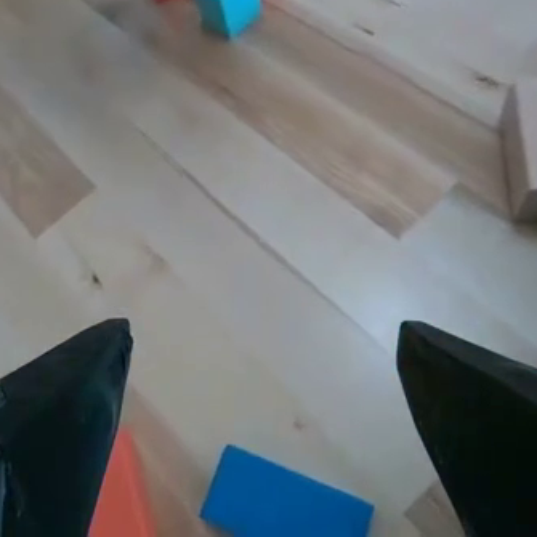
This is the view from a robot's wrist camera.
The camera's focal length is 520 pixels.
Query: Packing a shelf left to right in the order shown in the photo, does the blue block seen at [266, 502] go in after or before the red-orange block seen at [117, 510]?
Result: After.
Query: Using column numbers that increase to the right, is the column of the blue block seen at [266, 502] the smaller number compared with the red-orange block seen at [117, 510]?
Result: No.
